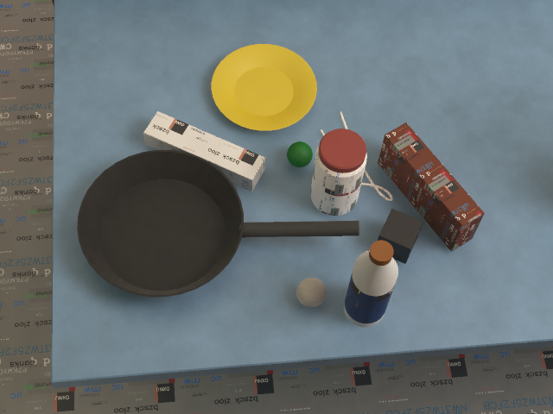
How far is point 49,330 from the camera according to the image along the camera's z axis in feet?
6.825

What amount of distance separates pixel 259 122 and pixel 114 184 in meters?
0.248

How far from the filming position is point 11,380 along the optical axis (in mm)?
2025

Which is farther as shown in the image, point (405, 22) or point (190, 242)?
point (405, 22)

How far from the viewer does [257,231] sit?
1.404 meters

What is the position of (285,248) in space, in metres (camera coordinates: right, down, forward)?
(0.013, 0.062, 1.444)

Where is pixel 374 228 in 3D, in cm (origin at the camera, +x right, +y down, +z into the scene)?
(14.7, 3.3, 146.5)

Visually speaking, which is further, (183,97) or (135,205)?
(183,97)

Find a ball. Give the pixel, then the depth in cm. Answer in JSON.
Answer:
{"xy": [311, 292], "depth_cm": 136.7}

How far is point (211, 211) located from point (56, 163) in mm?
254

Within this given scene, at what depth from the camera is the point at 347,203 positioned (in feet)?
4.721

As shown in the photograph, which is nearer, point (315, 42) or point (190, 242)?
point (190, 242)

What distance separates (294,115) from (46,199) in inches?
35.21

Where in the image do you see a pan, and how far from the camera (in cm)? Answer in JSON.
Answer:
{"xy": [172, 223], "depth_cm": 145.2}

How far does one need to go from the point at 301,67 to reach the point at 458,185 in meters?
0.345

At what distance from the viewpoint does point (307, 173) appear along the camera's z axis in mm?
1506

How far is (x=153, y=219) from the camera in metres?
1.454

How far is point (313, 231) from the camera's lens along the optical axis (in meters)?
1.392

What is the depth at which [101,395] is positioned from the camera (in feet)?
6.620
